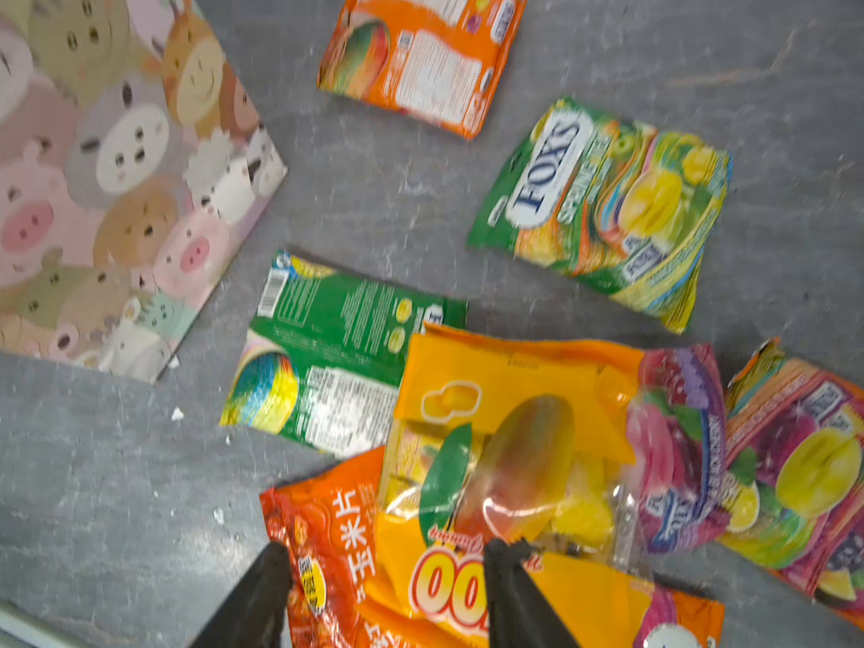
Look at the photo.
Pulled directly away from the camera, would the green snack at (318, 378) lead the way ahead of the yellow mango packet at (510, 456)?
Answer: yes
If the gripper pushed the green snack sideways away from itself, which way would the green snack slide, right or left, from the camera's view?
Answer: left
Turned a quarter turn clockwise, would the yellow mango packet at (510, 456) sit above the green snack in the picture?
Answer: no
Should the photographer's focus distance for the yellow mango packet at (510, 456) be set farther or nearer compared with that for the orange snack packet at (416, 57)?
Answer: nearer
